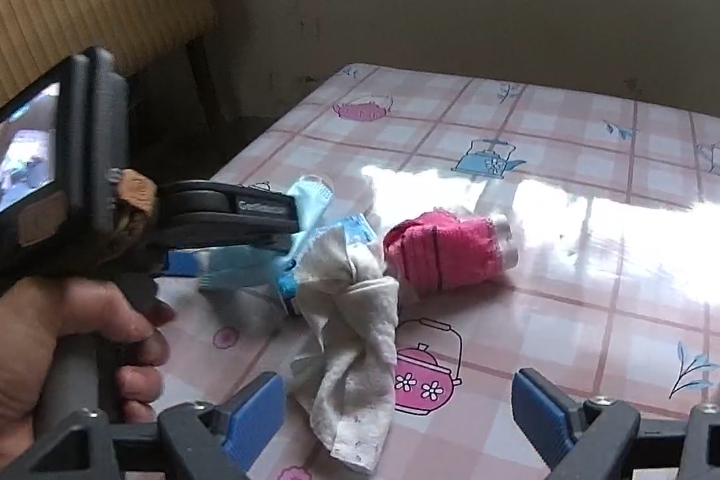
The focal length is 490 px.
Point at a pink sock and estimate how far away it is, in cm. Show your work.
Position in the image: (437, 252)
Edge pixels: (388, 262), (511, 234)
Span in pixels = sqrt((511 - 388)^2 + (262 - 234)^2) = 126 px
Real span ≈ 8.4 cm
Depth = focal length * real span / span in pixels = 490 * 8.4 / 126 = 32.7 cm
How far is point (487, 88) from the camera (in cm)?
54.7
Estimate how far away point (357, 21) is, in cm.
108.7
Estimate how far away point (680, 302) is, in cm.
28.9
